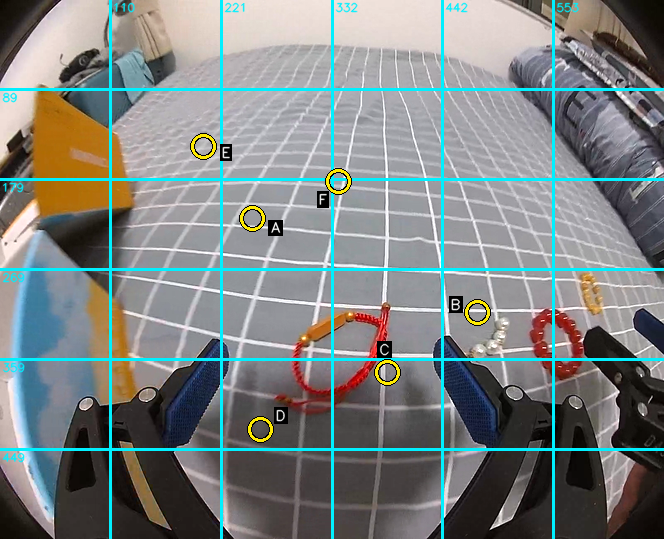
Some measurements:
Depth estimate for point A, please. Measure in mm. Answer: 246 millimeters
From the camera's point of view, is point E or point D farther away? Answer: point E
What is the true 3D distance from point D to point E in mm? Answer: 420 millimeters
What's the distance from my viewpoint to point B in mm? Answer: 184 millimeters
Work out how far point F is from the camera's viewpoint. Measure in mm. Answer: 283 millimeters
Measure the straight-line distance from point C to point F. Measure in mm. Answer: 214 millimeters
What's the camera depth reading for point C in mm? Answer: 160 millimeters
